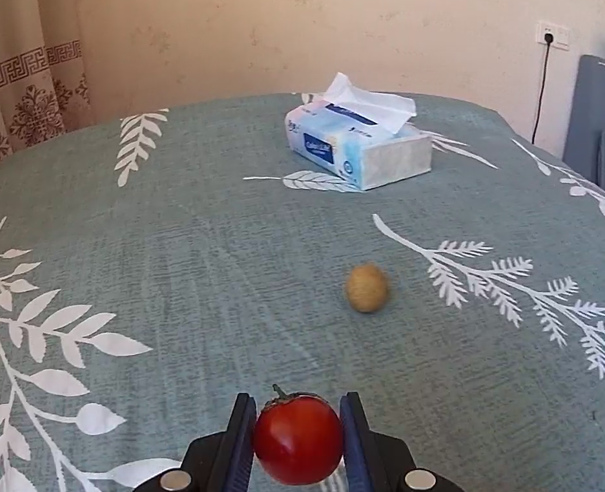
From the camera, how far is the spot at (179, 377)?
7.6 inches
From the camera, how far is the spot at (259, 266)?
10.4 inches
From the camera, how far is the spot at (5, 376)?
7.3 inches
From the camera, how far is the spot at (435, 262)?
10.5 inches
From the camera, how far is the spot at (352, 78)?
43.6 inches
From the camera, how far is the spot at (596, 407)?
6.4 inches
